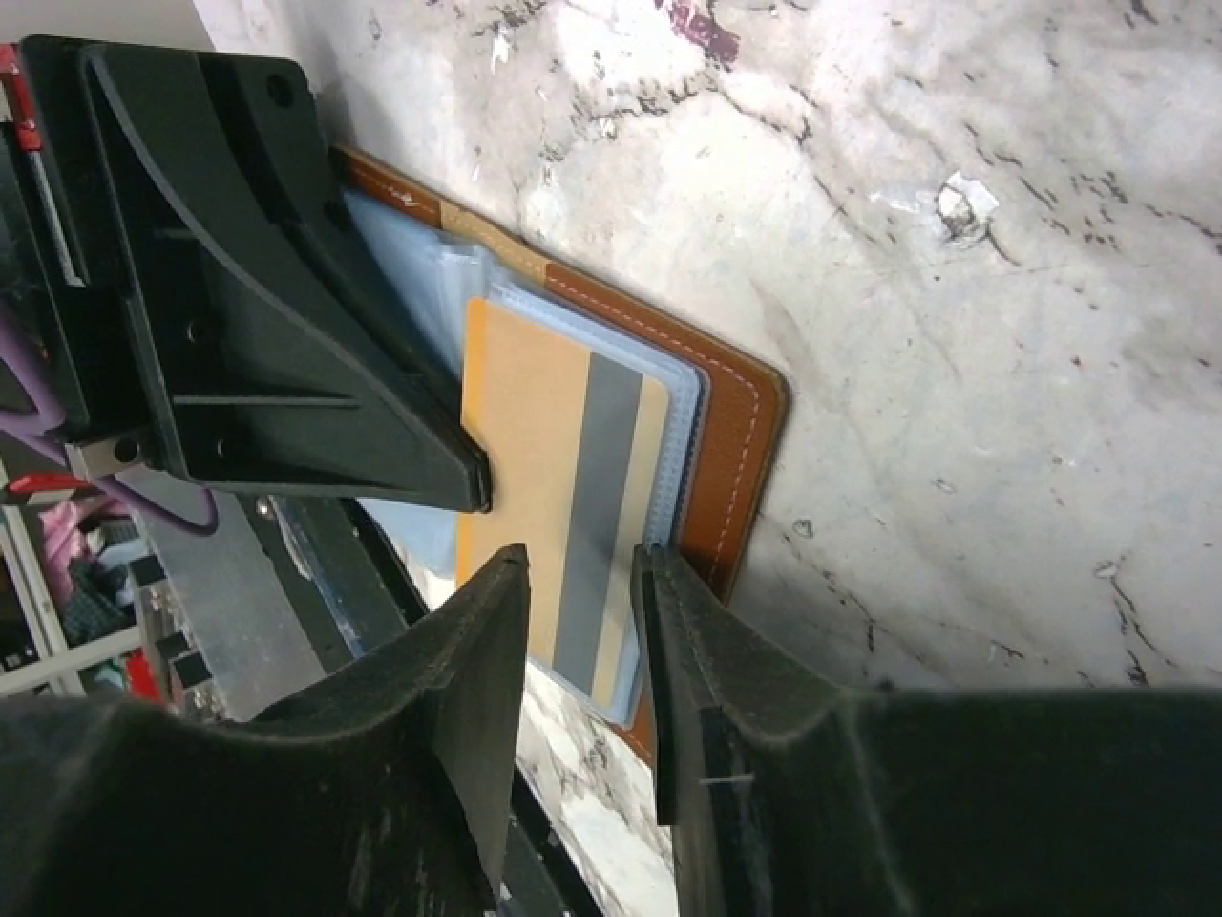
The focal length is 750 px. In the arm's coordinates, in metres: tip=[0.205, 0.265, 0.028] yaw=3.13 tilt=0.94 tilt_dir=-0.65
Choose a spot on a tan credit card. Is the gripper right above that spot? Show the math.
Tan credit card: pixel (569, 425)
Where the gripper would land: (624, 546)
Error right in the image ≈ -0.014 m
Error up in the image ≈ 0.024 m
Image right, in the arm's axes = (cos(yaw), sin(yaw)) = (cos(3.13), sin(3.13)) = (-1.000, 0.012)
Image up, in the arm's axes = (-sin(yaw), cos(yaw)) = (-0.012, -1.000)
Move = error right * image right + error up * image up = -0.014 * (-1.000, 0.012) + 0.024 * (-0.012, -1.000) = (0.014, -0.024) m
Target = tip + move = (0.205, 0.265) + (0.014, -0.024) = (0.219, 0.241) m
Distance to move = sqrt(0.014^2 + (-0.024)^2) = 0.028 m
Lined up (within 0.02 m)? 0.028 >= 0.02, so no
